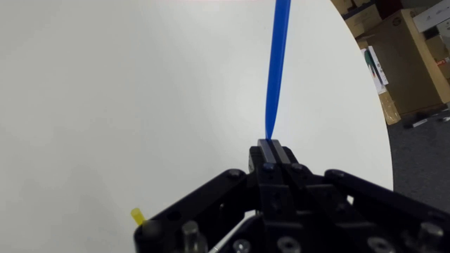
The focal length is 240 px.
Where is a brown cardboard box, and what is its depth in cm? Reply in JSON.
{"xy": [417, 87], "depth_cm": 146.7}
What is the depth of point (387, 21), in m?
1.51
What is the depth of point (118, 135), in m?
0.42
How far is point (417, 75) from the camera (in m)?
1.45
